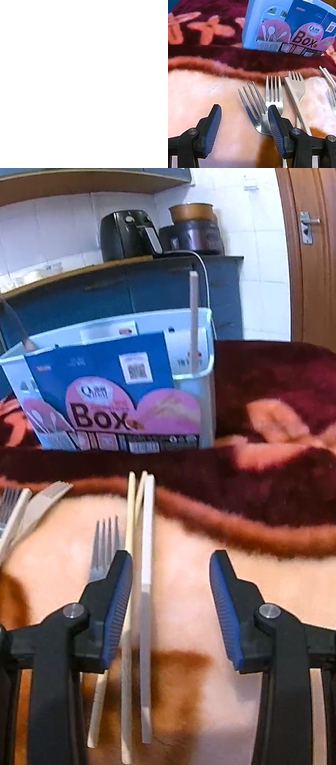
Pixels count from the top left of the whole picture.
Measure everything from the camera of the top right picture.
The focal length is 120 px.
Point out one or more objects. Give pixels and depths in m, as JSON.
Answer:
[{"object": "box", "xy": [268, 18], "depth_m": 0.158}, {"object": "knife", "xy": [296, 95], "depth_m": 0.165}]

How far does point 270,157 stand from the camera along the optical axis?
0.382 ft

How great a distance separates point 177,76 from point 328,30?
0.26m

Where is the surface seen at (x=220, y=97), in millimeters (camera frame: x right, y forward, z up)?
(-38, 144, -16)

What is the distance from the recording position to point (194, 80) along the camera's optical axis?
148 mm

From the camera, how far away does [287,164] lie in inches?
4.47

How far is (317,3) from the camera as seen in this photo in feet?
0.62

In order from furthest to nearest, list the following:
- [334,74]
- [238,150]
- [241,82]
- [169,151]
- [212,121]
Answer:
[334,74] > [241,82] > [238,150] > [212,121] > [169,151]

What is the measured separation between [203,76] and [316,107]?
16.6 cm

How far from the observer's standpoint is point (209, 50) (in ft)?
0.61

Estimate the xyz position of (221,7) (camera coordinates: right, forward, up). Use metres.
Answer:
(-0.084, 0.292, 0.217)

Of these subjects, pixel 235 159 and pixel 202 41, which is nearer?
pixel 235 159

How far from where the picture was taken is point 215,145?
11.3cm

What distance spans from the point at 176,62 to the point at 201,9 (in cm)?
20.0

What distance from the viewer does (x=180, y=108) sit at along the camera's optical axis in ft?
0.41

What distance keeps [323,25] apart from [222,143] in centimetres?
22.5

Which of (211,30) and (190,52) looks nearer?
(190,52)

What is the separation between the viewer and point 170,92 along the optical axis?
132mm
